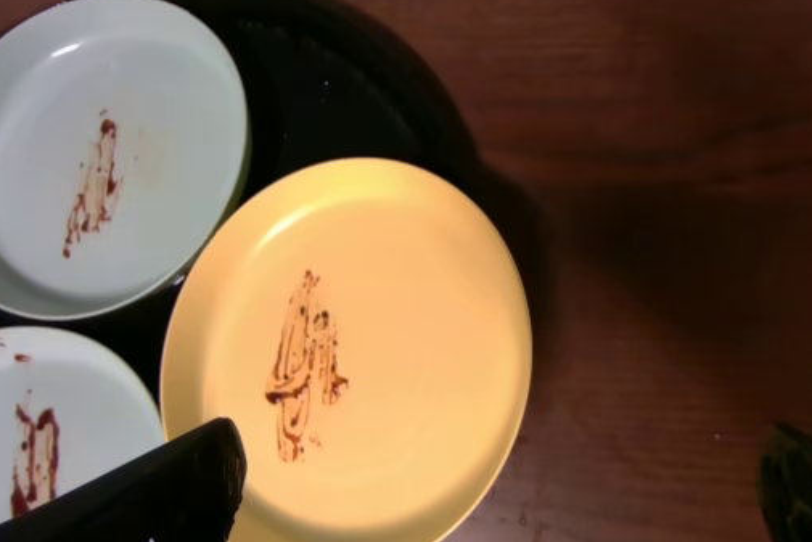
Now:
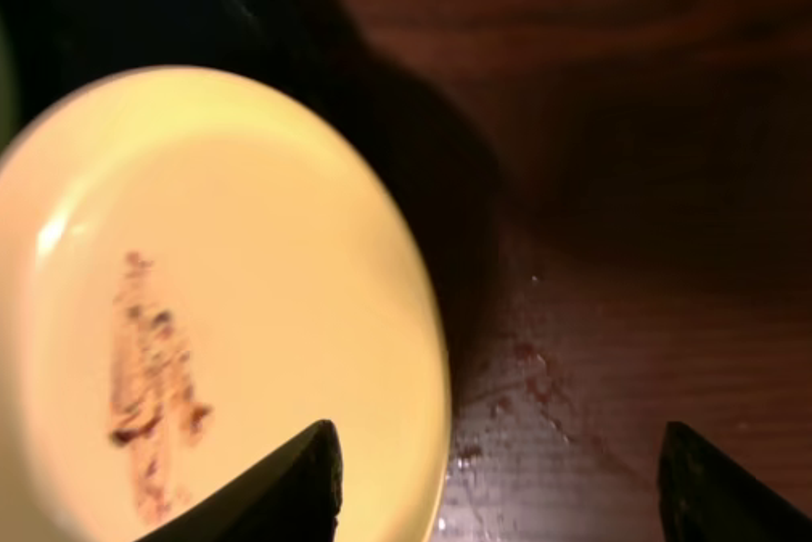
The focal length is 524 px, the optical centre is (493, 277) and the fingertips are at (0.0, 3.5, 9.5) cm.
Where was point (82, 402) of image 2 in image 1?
[252, 373]
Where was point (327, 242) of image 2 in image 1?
[447, 278]
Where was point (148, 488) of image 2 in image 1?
[290, 434]
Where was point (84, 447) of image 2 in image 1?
[247, 405]
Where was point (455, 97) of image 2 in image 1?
[534, 198]
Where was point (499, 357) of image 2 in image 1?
[550, 371]
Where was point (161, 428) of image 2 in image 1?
[307, 391]
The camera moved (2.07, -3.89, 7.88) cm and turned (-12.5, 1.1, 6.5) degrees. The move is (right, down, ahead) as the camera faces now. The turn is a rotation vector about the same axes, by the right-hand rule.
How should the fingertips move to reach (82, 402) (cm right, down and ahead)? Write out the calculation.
Same point in image 1: (252, 373)
Lens distortion: small
With the camera's turn undone = (252, 373) rotated by (12.5, -1.1, -6.5) degrees = (251, 285)
Disparity in x = 251 - 82 = 169 px
Pixels from centre = 251 - 493 = -242 px
Depth = (focal length * move right - pixels from centre * move ahead) / disparity = (524 * 2.07 - (-242) * 7.88) / 169 = (1084.68 - (-1906.96)) / 169 = 2991.64 / 169 = 17.7 cm
Right of the camera ≈ -14.1 cm
Down from the camera ≈ 4.3 cm
Offset = (right, down, depth) - fingertips = (-14.1, 4.3, 17.7) - (0.0, 3.5, 9.5) = (-14.1, 0.8, 8.2) cm
Between the fingers? no
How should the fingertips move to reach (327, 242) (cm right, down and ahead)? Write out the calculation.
Same point in image 1: (447, 278)
Lens distortion: small
With the camera's turn undone = (447, 278) rotated by (12.5, -1.1, -6.5) degrees = (429, 168)
Disparity in x = 429 - 327 = 102 px
Pixels from centre = 429 - 493 = -64 px
Depth = (focal length * move right - pixels from centre * move ahead) / disparity = (524 * 2.07 - (-64) * 7.88) / 102 = (1084.68 - (-504.32)) / 102 = 1589 / 102 = 15.6 cm
Right of the camera = (x - centre x) * depth / focal length = (327 - 493) * 15.6 / 524 = -4.9 cm
Down from the camera = (y - centre y) * depth / focal length = (242 - 277) * 15.6 / 524 = -1.0 cm
Offset = (right, down, depth) - fingertips = (-4.9, -1.0, 15.6) - (0.0, 3.5, 9.5) = (-4.9, -4.5, 6.1) cm
Between the fingers? no
